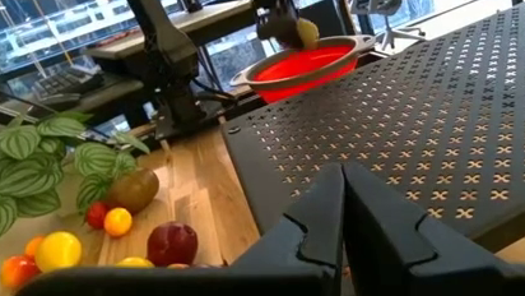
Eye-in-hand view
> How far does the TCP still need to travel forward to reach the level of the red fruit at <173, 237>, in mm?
235 millimeters
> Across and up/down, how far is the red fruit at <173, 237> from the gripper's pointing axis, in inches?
5.6 inches to the left, then 8.0 inches down
